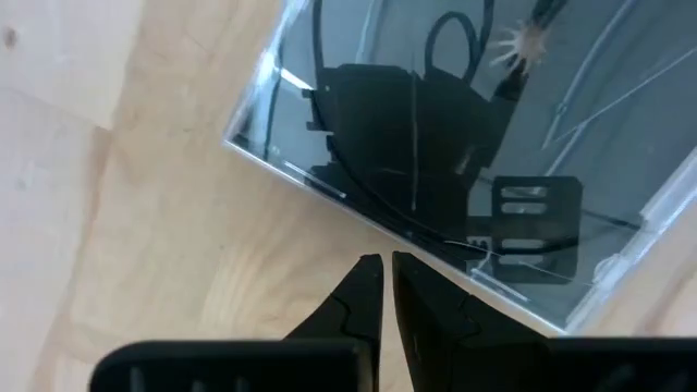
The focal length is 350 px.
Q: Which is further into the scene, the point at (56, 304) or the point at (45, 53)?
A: The point at (56, 304)
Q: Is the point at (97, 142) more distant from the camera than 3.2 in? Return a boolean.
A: True
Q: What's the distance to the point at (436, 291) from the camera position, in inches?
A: 3.0 in
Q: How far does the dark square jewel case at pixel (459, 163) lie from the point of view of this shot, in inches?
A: 4.5 in
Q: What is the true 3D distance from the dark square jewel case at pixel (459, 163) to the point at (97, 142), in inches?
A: 4.6 in
